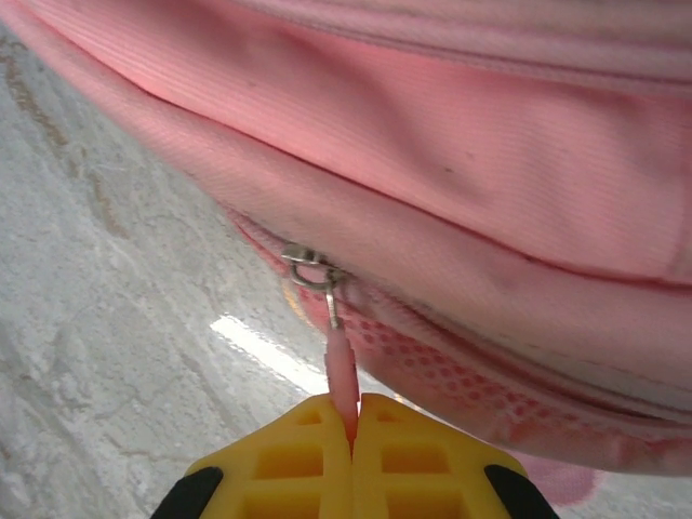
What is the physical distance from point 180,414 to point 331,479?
15.2cm

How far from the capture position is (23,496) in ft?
0.71

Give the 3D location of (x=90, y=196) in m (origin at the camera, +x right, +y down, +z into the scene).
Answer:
(-0.119, -0.029, 0.194)

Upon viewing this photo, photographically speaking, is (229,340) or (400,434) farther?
(229,340)

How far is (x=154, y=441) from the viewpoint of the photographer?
193 mm

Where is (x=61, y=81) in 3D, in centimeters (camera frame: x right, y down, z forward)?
(-13.3, -8.3, 19.3)

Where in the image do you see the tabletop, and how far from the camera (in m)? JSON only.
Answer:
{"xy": [108, 324], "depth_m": 0.196}

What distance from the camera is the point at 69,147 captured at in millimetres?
195

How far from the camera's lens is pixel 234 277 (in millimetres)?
178

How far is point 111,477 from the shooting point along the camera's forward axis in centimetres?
20.0

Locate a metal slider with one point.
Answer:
(309,265)

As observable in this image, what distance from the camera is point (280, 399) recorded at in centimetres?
17.6

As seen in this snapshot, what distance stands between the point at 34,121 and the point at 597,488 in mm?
282

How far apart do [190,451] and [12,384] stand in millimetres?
106

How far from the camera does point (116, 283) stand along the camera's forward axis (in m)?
0.19

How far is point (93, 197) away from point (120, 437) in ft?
0.37

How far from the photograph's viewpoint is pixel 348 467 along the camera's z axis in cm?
6.4

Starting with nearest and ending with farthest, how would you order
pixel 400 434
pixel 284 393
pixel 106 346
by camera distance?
pixel 400 434
pixel 284 393
pixel 106 346

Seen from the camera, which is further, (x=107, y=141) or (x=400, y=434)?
(x=107, y=141)
